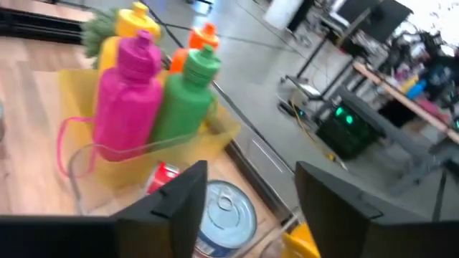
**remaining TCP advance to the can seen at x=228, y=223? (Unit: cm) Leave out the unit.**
11.8

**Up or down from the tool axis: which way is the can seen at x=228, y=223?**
down

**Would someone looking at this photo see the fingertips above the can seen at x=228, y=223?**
yes

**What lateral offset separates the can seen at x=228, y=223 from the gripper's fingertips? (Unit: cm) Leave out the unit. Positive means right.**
-1.2

